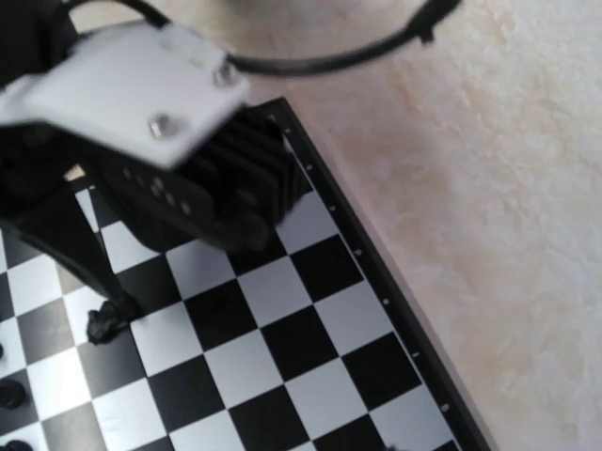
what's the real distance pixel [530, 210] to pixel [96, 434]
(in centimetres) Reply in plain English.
About 29.0 cm apart.
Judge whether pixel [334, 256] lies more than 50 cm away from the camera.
No
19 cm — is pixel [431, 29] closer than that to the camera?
Yes
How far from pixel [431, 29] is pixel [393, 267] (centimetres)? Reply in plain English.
~18.0 cm
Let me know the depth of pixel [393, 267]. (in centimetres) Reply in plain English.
Looks like 28.1 cm.
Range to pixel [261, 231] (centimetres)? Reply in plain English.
12.5 cm from the camera.
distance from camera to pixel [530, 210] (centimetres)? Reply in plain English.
Estimated at 29.7 cm.
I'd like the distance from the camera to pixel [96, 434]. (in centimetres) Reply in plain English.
Estimated at 22.3 cm.
